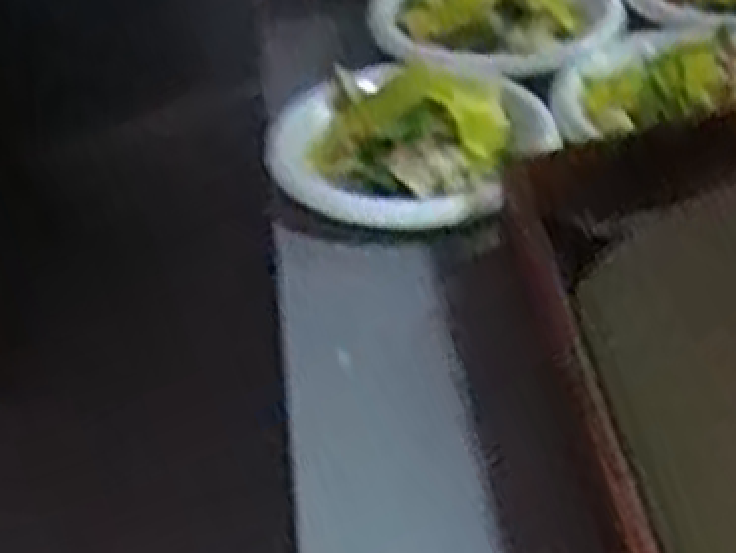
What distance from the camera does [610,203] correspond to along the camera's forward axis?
0.98 meters

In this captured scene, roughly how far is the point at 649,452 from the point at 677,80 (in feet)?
0.95

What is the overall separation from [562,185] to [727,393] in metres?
0.18

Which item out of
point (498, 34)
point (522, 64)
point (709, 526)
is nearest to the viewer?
point (709, 526)

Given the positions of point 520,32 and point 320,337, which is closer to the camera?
point 320,337

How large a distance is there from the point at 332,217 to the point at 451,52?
0.28 meters

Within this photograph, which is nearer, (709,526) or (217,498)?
(709,526)

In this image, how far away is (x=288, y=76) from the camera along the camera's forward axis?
139.3 cm

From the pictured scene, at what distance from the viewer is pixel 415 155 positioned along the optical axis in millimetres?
1038

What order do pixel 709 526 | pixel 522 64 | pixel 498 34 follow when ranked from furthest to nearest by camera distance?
pixel 498 34
pixel 522 64
pixel 709 526

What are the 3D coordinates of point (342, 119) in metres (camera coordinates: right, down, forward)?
(-0.020, -0.121, 1.131)

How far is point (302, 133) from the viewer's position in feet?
3.73

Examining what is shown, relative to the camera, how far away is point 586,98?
1105 millimetres

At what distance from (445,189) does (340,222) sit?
0.305 ft

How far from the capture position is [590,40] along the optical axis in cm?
118.9

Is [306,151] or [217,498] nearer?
[306,151]

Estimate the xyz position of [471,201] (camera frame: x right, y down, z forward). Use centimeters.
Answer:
(7.0, -5.1, 98.2)

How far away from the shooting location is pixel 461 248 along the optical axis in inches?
39.02

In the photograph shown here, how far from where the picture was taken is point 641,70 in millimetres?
1112

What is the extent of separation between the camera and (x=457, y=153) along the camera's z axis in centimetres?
105.6

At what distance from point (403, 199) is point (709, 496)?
29.3cm

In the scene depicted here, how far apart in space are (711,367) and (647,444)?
6.6 cm

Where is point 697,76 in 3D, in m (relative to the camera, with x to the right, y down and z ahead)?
(0.237, -0.144, 1.041)
